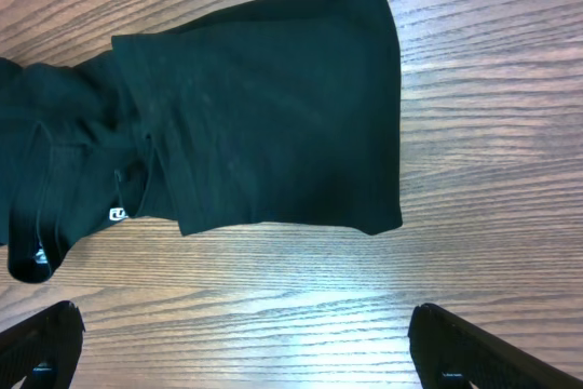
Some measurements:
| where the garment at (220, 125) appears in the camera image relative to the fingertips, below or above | above |
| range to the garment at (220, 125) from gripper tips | 171 mm |
